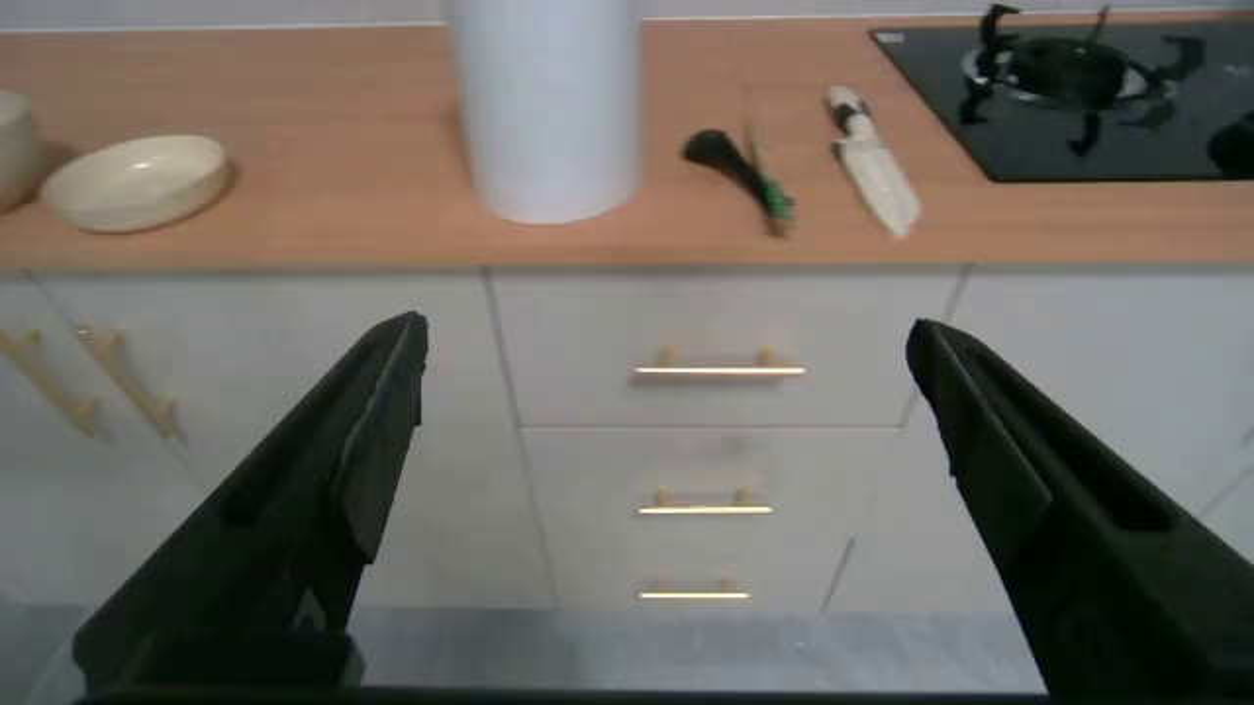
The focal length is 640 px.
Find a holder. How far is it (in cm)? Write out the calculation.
Location: (545, 104)
Endpoints: (463, 112), (639, 112)
Size in the image = 639 - 463 = 176 px
Real size ≈ 12.4 cm
Distance from the camera = focal length * real size / size in the image = 640 * 12.4 / 176 = 45.1 cm
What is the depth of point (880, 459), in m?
0.64
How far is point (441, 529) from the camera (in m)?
0.75
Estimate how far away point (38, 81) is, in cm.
72.1
